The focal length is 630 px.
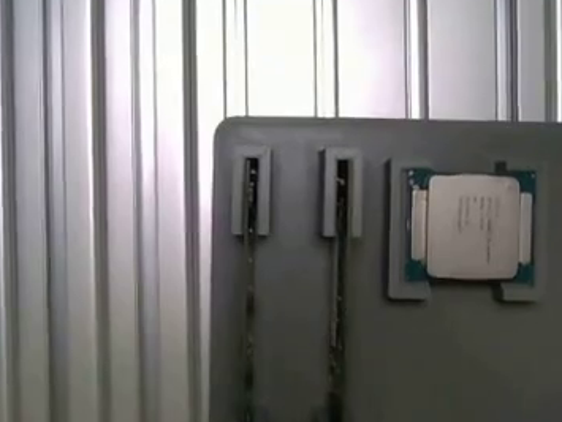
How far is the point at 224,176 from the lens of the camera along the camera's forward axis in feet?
0.872

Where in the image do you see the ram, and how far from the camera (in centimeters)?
[336,304], 26.0 centimeters

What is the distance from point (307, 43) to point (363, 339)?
0.131 m

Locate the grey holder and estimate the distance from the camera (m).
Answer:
[466, 367], 0.269 m

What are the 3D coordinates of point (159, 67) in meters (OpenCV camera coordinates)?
(-0.054, -0.063, 0.272)

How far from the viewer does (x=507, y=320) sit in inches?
10.61

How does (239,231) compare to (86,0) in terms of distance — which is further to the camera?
(86,0)

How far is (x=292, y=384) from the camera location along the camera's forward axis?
0.872ft

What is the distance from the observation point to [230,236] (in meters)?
0.266

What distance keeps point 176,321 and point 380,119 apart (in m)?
0.125

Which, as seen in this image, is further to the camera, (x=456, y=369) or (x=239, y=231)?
(x=456, y=369)

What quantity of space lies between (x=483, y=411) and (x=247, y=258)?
0.399 feet

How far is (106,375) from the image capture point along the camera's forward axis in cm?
27.1

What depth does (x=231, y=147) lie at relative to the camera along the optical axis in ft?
0.871

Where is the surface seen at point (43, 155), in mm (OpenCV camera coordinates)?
(-104, -24, 270)

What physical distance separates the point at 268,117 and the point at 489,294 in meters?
0.121

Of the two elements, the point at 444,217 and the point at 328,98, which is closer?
the point at 444,217

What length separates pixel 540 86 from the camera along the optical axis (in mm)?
278

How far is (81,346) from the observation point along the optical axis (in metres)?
0.270
